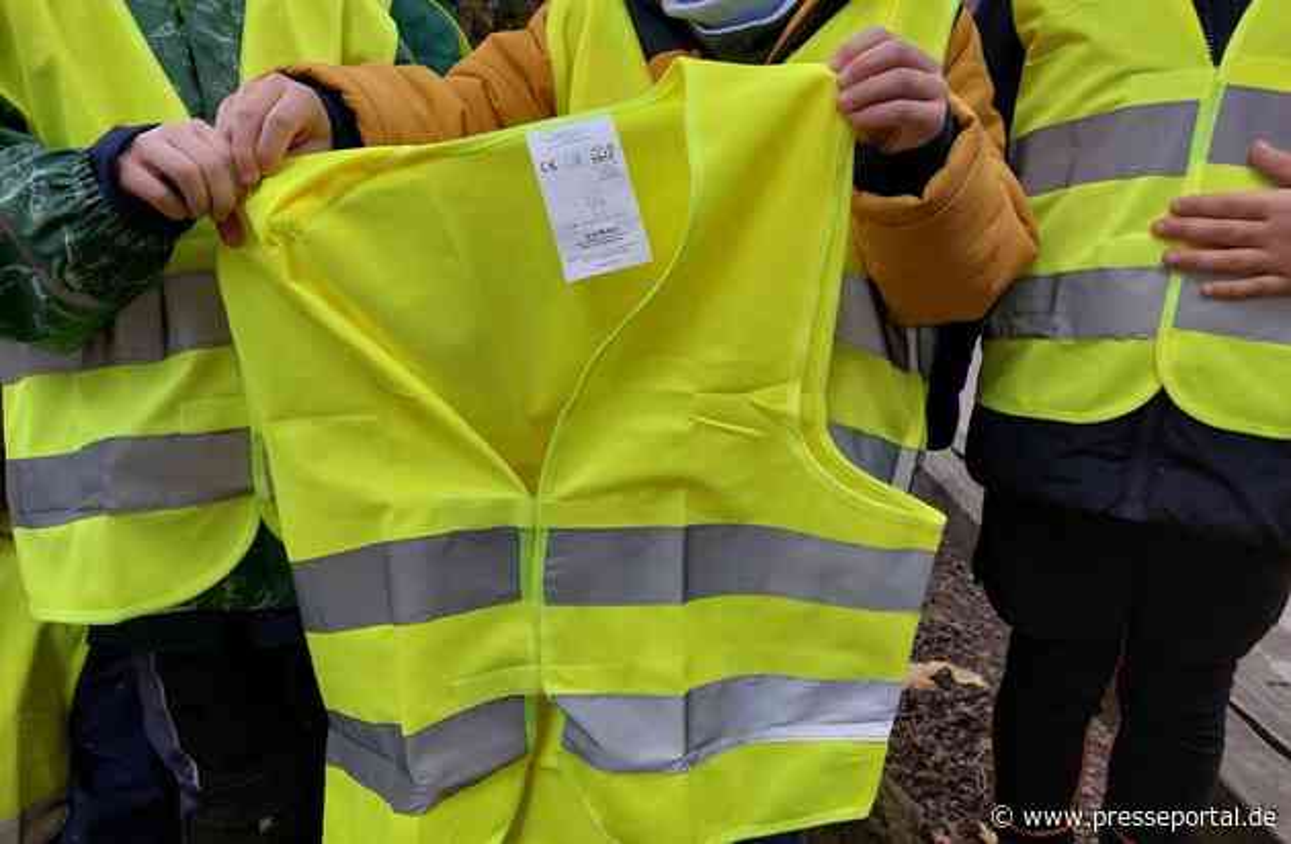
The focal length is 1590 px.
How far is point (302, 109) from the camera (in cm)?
94.7
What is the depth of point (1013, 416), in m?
1.207
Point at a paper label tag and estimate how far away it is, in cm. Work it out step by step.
Position in the image: (589, 197)
Endpoints: (566, 125), (611, 271)
Size in the image = sqrt((611 - 566)^2 + (271 - 125)^2) = 153 px
Real size ≈ 8.8 cm
Distance = focal length * real size / size in the image = 1590 * 8.8 / 153 = 91.5 cm
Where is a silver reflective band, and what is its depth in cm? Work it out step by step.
Position in the image: (730, 570)
Endpoints: (550, 562), (927, 574)
Size in the image = sqrt((927 - 550)^2 + (574 - 562)^2) = 377 px
Real size ≈ 22.5 cm
Distance = focal length * real size / size in the image = 1590 * 22.5 / 377 = 94.9 cm
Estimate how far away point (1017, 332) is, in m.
1.200
